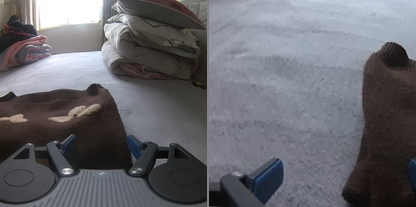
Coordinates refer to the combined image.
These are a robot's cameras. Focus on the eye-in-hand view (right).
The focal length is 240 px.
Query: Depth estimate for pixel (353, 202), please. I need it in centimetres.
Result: About 15.9 cm.
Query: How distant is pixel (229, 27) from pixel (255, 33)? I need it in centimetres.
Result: I get 6.0 cm.
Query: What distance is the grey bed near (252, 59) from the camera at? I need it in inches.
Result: I'd estimate 12.4 in.
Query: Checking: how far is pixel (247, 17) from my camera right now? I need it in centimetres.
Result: Somewhere near 43.5 cm.
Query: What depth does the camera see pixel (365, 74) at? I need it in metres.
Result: About 0.237 m.
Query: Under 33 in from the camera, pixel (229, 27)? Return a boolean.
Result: true
